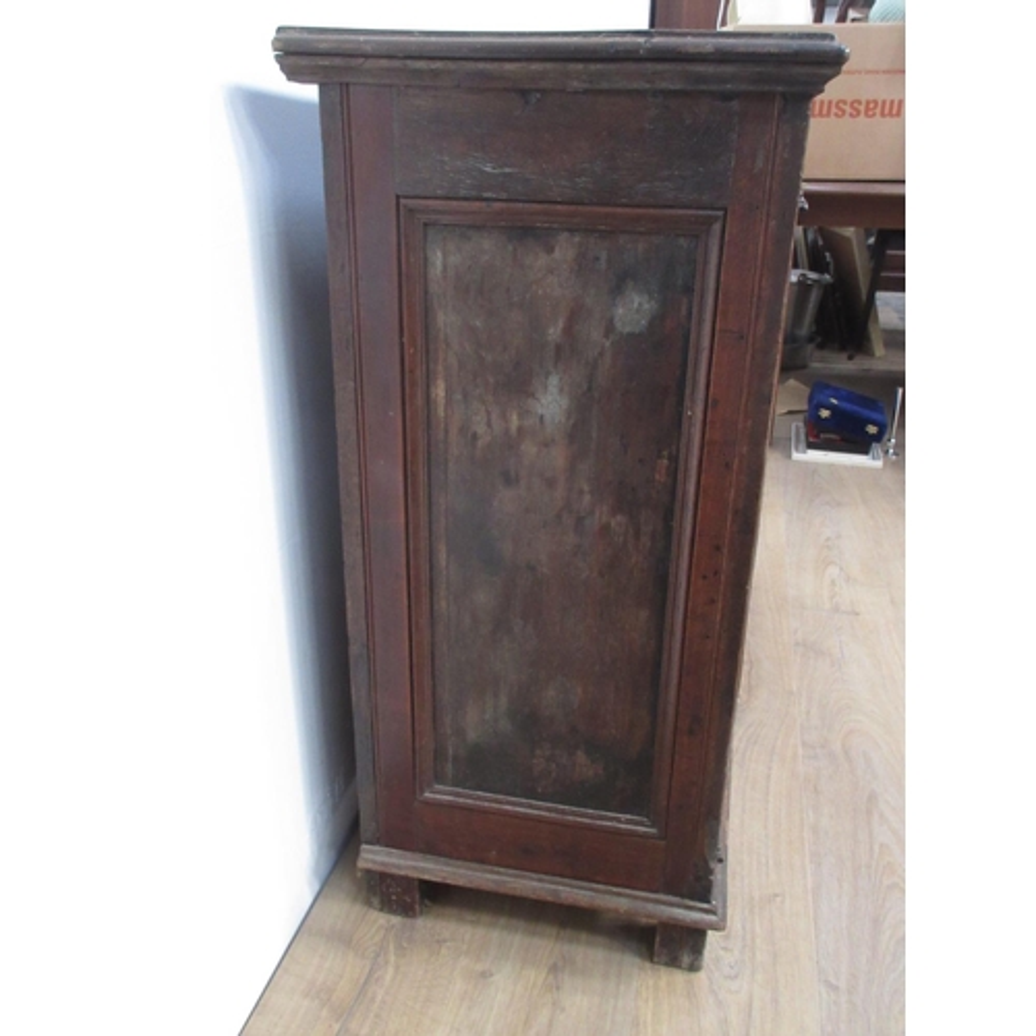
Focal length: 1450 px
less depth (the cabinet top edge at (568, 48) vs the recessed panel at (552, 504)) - The cabinet top edge.
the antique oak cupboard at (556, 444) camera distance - 5 feet.
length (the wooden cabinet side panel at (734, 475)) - 3 feet.
